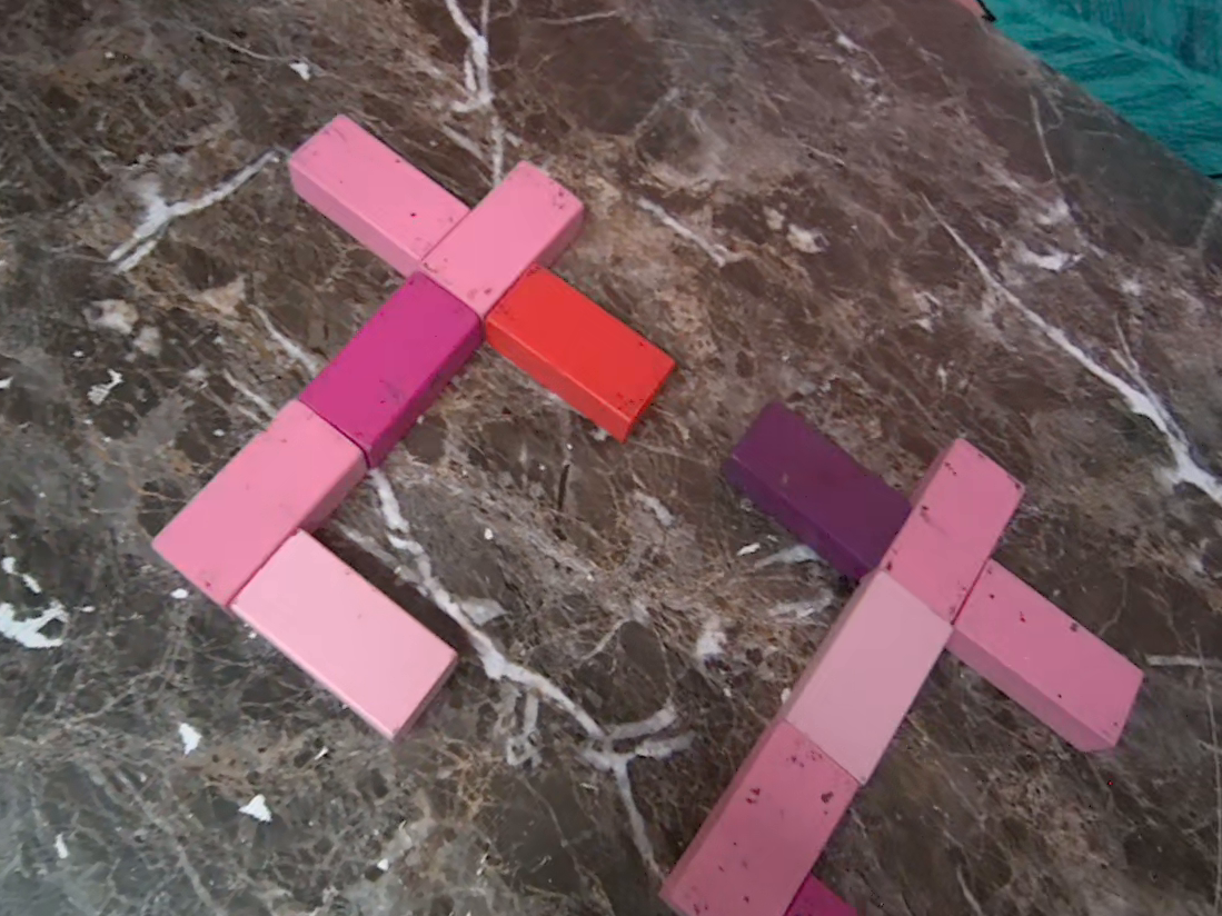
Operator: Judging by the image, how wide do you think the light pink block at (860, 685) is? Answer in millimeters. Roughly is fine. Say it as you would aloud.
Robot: thirty-three millimetres
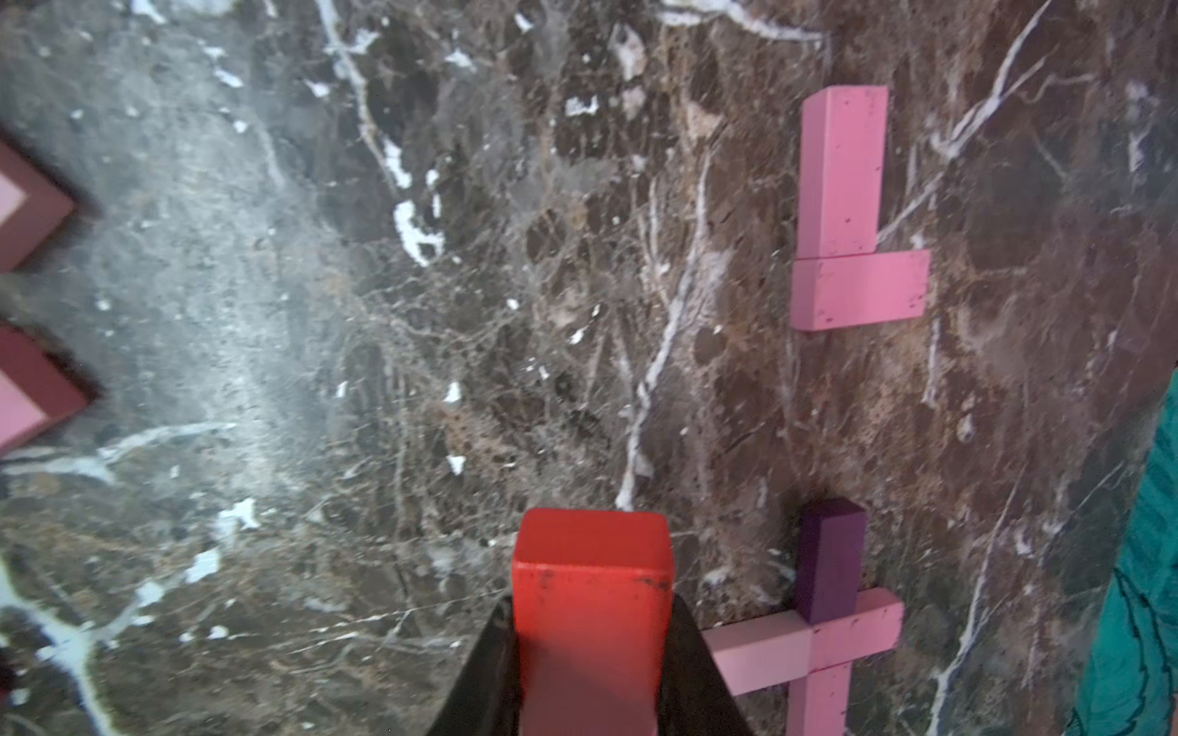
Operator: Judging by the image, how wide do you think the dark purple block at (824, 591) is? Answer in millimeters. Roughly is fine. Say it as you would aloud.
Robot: thirty-three millimetres
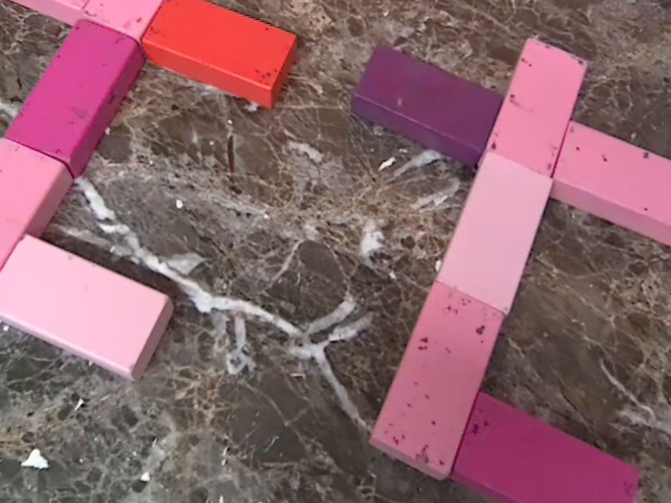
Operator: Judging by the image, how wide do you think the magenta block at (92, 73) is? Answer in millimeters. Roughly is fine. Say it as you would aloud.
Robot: thirty-three millimetres
